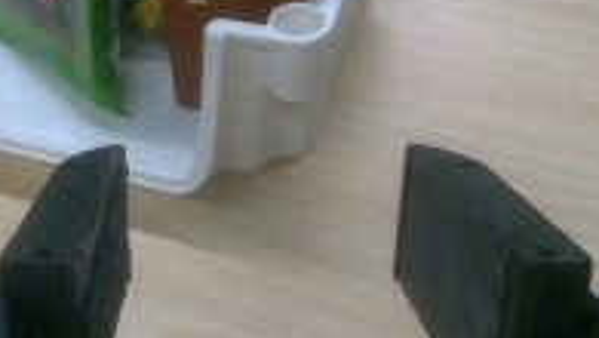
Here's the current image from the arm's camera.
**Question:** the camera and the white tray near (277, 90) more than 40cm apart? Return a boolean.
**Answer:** false

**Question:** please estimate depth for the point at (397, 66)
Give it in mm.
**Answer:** 305mm

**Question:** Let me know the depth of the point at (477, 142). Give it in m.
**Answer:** 0.279m

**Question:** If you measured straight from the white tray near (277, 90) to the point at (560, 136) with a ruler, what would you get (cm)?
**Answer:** 13.2cm

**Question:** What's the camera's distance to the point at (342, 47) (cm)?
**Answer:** 27.4cm

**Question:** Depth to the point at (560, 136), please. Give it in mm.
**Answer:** 281mm

